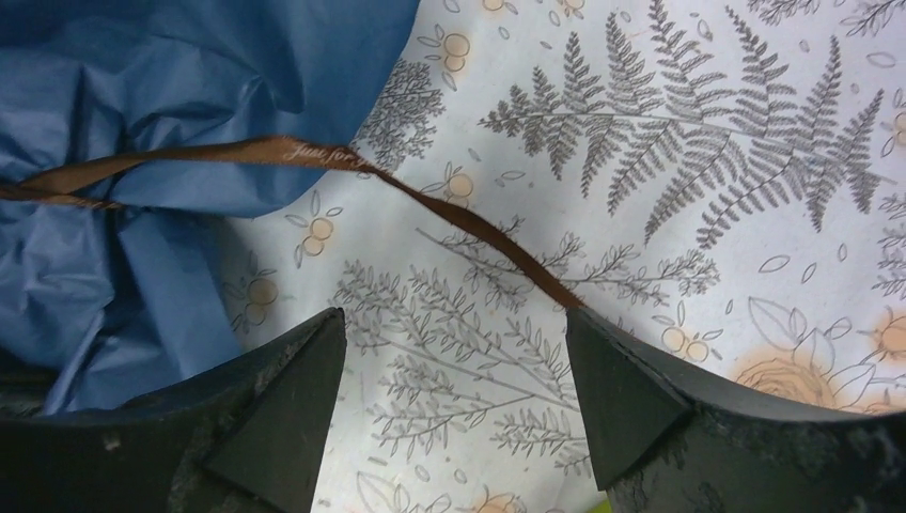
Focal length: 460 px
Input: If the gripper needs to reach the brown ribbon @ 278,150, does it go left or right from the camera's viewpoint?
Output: Left.
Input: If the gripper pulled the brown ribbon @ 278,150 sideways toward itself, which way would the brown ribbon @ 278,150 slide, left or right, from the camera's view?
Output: Right.
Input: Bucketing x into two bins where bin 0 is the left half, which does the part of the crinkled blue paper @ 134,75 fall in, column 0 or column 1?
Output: Column 0.
